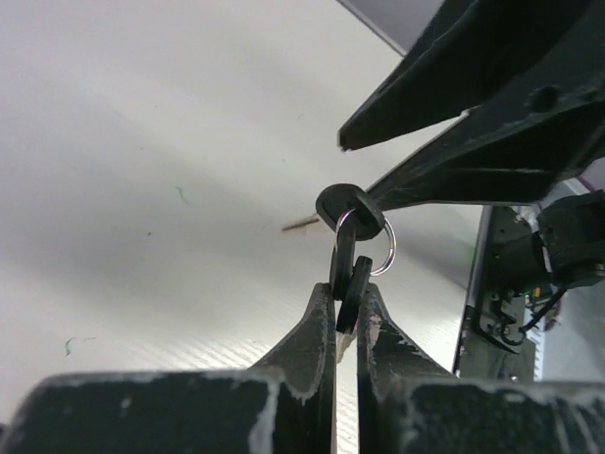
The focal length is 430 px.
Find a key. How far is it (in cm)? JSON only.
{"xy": [343, 196], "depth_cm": 13.3}
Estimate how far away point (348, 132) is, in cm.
18.7
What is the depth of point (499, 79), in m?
0.188
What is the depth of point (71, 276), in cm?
28.2
